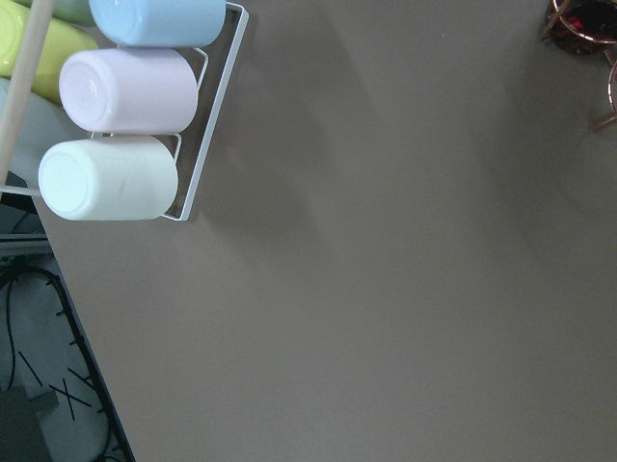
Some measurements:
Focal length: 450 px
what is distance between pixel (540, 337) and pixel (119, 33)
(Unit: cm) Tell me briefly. ~42.7 centimetres
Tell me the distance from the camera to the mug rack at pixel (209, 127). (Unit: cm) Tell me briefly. Approximately 46.6 centimetres.
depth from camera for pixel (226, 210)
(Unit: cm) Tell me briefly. It's roughly 46.9 centimetres from the lens.
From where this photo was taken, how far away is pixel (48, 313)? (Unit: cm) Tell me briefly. Depth: 137.4 centimetres.
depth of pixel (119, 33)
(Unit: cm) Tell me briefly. Approximately 32.8 centimetres.
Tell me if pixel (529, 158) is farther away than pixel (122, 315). No.
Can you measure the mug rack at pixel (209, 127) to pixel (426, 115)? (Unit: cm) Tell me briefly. I get 21.8 centimetres.
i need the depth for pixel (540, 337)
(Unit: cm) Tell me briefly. Roughly 40.0 centimetres from the viewpoint.
